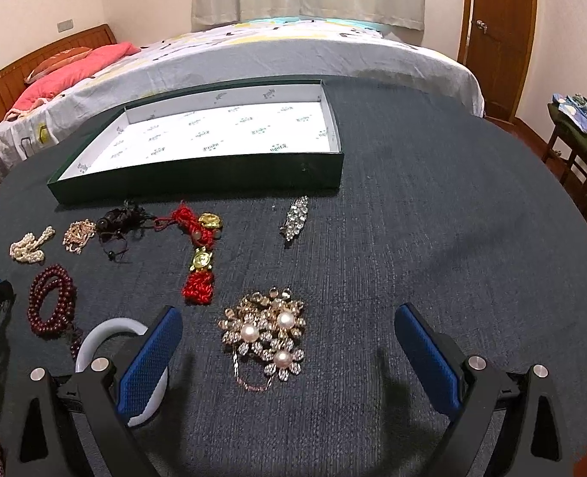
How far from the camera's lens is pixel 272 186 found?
0.704 feet

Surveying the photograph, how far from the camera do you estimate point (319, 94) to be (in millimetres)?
338

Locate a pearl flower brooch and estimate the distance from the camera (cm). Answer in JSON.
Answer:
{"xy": [268, 329], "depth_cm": 13.1}

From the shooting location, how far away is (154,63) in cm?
50.4

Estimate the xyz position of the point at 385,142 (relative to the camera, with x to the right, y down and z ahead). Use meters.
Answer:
(0.106, -0.109, 0.273)

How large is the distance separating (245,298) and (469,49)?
7.913ft

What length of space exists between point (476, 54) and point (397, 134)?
218.3 centimetres

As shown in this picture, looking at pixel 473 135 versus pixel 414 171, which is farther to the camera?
pixel 473 135

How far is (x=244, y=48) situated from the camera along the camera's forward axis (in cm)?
47.6

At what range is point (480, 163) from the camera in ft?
0.825

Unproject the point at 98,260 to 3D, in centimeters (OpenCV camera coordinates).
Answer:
(-16.2, 1.9, 17.5)

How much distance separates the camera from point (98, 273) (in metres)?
0.166

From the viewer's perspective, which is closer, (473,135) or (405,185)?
(405,185)

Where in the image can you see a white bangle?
(112, 329)

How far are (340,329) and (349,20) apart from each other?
1991mm

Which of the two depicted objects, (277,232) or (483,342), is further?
(277,232)

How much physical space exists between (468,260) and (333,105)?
293 millimetres

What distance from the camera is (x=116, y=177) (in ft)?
0.666

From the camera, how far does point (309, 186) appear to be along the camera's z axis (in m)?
0.213

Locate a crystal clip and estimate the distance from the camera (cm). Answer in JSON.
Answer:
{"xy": [295, 218], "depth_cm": 18.4}
